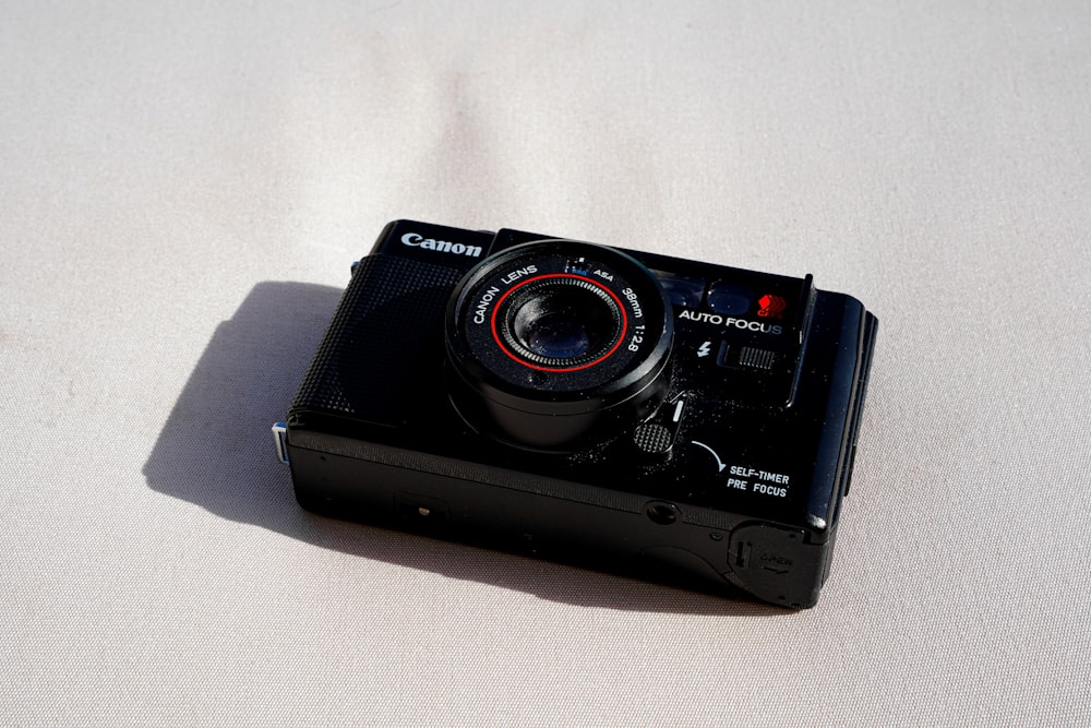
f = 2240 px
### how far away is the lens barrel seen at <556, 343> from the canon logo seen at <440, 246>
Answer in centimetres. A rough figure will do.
about 5 cm

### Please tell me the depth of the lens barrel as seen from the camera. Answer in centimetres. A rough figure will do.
about 52 cm

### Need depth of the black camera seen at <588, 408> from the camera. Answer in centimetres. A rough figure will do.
about 50 cm

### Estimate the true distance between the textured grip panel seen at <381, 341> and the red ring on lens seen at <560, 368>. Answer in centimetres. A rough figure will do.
about 5 cm

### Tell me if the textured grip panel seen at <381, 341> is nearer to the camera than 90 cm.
yep

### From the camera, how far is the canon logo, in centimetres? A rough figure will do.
about 55 cm

